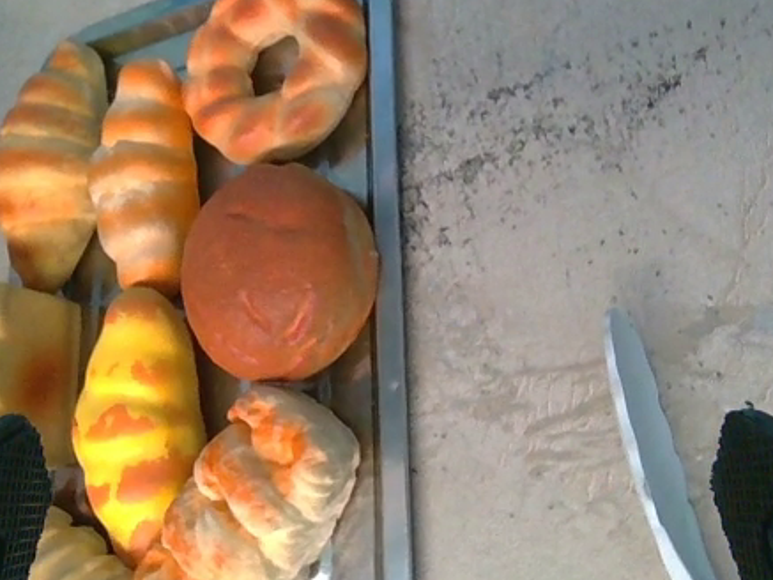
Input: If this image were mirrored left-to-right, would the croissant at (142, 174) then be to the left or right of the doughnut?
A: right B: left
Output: A
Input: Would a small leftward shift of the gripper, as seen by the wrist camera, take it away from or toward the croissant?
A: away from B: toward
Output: B
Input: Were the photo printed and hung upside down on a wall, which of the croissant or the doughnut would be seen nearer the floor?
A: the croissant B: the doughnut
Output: B
